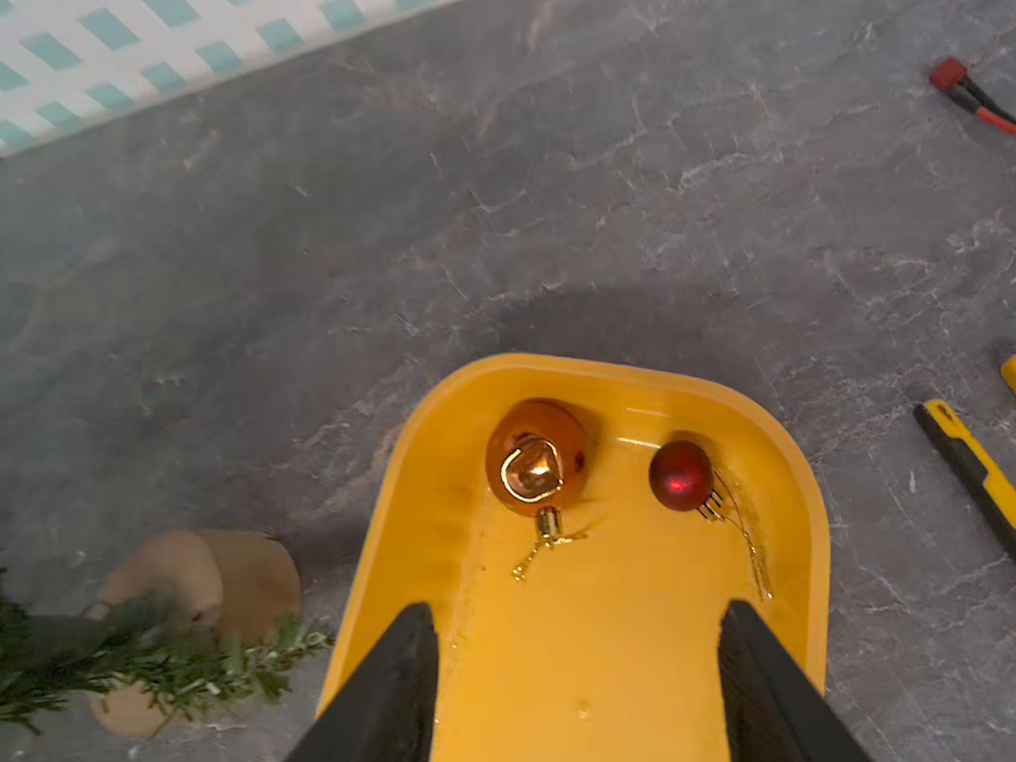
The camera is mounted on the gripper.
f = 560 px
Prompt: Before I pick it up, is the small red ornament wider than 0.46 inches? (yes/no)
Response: yes

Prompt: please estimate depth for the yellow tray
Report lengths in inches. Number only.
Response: 9.1

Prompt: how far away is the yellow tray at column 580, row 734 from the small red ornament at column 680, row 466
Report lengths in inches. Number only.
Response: 4.4

